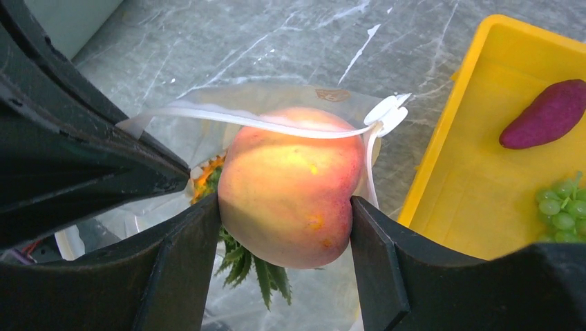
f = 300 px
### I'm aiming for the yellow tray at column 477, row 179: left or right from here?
My answer: right.

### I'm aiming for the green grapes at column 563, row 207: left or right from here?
My answer: right.

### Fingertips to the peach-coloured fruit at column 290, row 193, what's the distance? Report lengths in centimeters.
3.1 cm.

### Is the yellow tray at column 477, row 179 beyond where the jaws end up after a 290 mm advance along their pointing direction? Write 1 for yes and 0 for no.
0

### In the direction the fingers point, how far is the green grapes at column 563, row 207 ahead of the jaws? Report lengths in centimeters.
8.9 cm along the approach axis.

